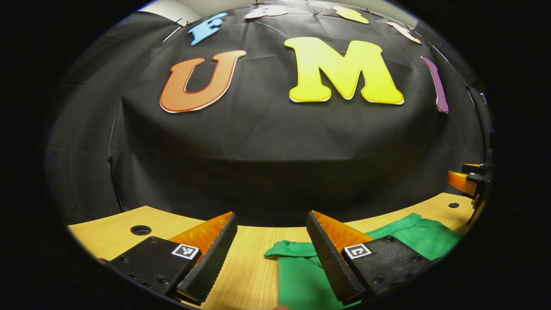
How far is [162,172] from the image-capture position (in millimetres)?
331

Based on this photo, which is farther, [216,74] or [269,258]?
[216,74]

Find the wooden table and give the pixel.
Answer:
(120, 228)

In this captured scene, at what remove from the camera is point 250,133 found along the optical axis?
310 millimetres

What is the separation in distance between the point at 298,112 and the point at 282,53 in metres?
0.221

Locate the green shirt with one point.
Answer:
[297, 267]

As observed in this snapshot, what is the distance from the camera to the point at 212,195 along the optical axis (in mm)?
334

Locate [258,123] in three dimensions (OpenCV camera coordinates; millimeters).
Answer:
(-36, -87, 308)

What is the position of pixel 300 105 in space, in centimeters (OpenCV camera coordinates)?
(6.2, -13.7, 29.9)

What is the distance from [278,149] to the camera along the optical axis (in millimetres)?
310

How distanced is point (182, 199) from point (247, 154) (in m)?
0.268

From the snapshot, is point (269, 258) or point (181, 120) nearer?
point (269, 258)

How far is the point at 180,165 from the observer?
33.0 cm

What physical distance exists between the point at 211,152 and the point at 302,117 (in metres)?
0.238

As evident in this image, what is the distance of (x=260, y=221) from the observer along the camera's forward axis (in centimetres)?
32.9

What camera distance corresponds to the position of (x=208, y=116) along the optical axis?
0.310 m

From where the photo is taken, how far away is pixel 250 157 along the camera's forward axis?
1.035 feet

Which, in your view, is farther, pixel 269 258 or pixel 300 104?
pixel 300 104

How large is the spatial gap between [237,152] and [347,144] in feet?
0.860
